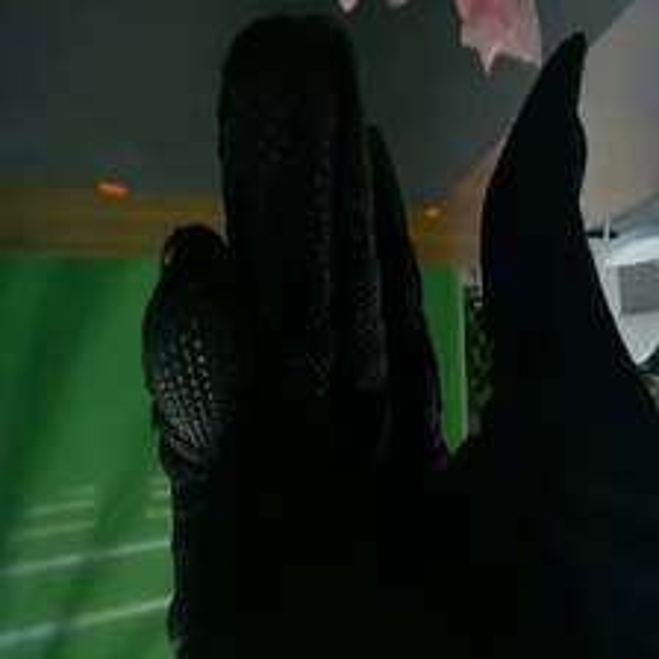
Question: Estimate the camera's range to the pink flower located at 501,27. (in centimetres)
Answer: around 13.9cm

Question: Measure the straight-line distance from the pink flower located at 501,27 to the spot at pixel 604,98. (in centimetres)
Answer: around 16.1cm

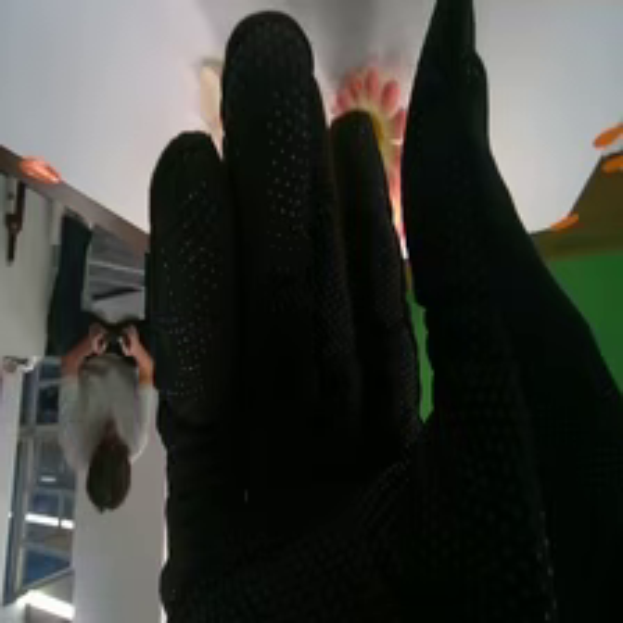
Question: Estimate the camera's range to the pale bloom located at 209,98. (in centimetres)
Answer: around 13.8cm

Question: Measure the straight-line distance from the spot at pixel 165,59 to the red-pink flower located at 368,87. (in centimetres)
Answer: around 8.5cm

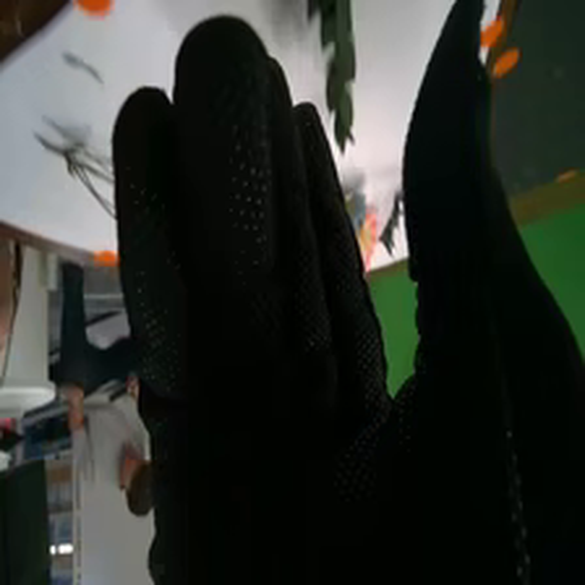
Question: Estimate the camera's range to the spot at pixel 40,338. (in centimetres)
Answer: around 172.7cm

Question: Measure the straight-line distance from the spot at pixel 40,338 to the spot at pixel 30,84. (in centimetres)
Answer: around 212.5cm

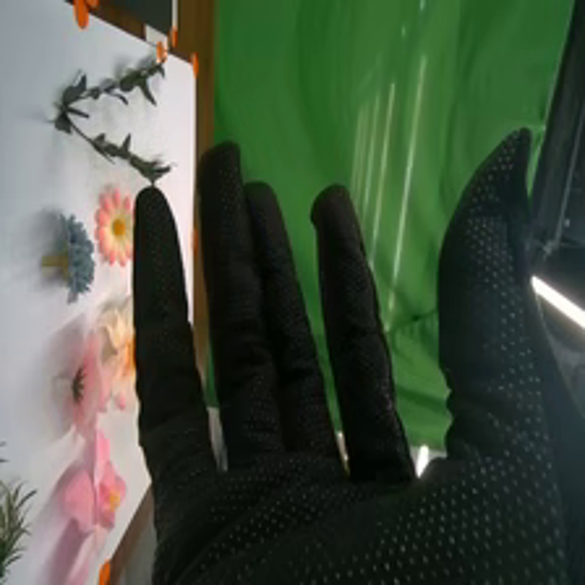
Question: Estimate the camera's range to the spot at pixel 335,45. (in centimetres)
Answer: around 54.0cm

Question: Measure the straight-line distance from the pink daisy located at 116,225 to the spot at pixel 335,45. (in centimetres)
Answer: around 41.9cm

